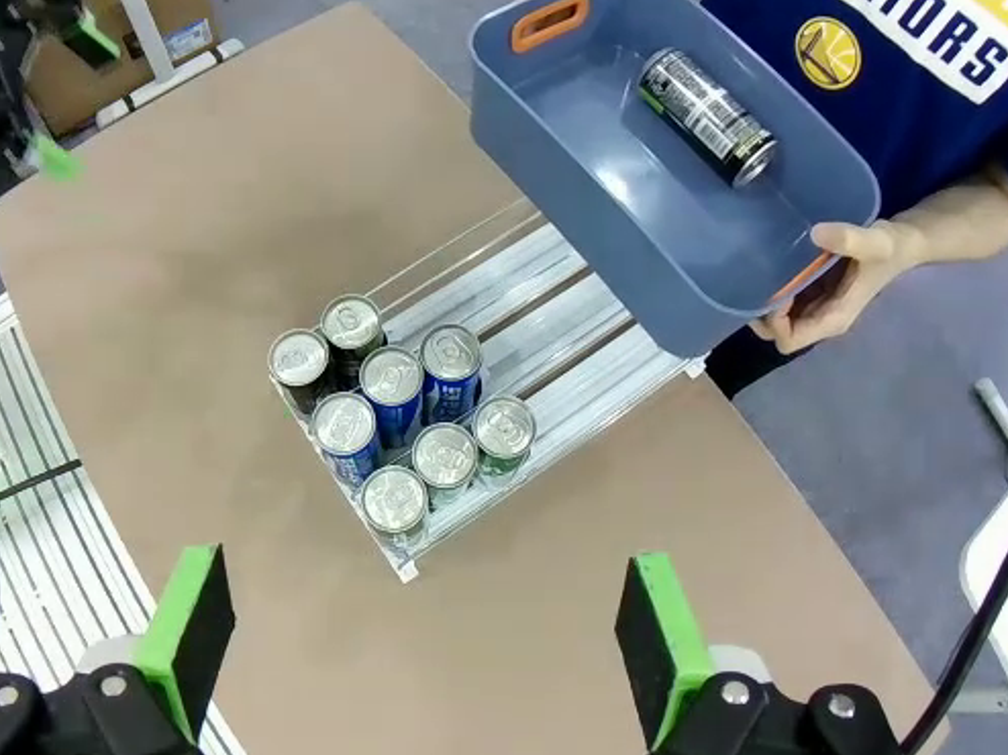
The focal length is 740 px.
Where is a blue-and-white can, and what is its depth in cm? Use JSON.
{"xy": [451, 354], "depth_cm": 60.3}
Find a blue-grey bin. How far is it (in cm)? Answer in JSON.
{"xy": [725, 231], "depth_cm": 52.1}
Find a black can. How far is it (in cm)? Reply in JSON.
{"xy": [680, 90], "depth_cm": 51.0}
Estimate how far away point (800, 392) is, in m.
1.69
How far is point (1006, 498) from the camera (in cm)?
68.2
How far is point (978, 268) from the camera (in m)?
1.80
